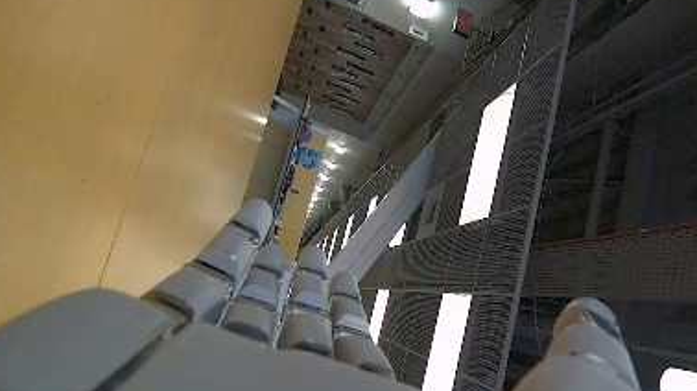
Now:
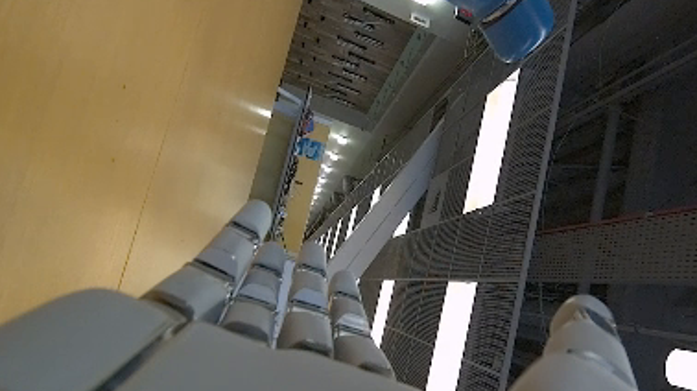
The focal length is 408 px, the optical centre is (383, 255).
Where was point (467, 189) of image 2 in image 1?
[463, 200]
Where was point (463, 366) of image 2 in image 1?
[457, 378]
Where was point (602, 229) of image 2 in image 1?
[596, 244]
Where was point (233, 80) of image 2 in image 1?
[223, 92]
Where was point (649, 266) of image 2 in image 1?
[644, 282]
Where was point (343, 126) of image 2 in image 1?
[341, 135]
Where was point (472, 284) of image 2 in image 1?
[467, 297]
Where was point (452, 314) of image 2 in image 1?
[446, 326]
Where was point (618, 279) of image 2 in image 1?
[613, 295]
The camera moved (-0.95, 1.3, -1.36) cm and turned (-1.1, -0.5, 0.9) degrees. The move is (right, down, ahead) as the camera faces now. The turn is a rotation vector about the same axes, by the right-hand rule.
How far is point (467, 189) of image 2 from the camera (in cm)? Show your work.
In image 1: (463, 200)
Lens distortion: small
With the camera's turn undone = (463, 200) rotated by (1.1, 0.5, -0.9) degrees = (466, 191)
Parallax in y = 191 - 189 = 2 px, too small to triangulate
Depth by eye ~ 367.1 cm
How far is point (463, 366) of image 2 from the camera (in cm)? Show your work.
In image 1: (457, 378)
Lens distortion: small, but non-square pixels can throw off triangulation
Depth by eye ~ 309.7 cm
